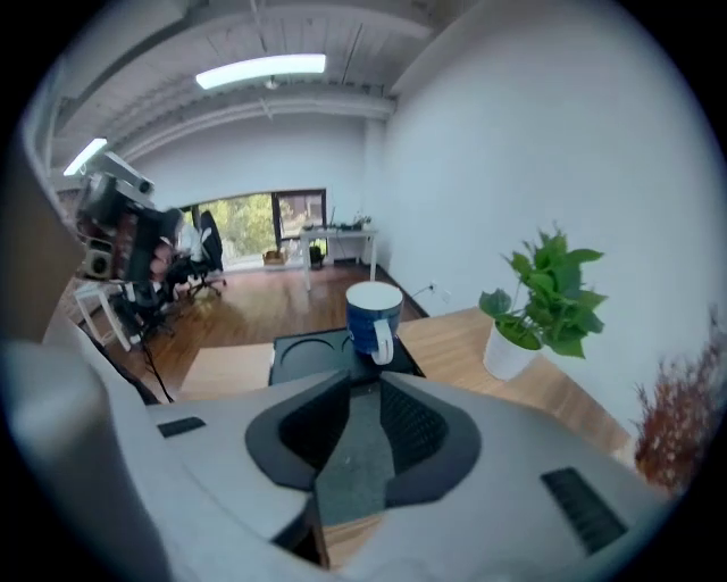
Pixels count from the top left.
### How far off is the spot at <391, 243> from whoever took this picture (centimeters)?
roughly 224.4cm

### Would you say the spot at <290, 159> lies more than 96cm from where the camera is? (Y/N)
Y

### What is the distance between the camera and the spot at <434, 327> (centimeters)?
roughly 41.8cm

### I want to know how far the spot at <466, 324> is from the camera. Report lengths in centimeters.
roughly 42.8cm

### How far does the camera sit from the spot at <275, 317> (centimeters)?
roughly 175.5cm

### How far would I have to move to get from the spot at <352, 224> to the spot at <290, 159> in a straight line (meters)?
roughly 1.652m

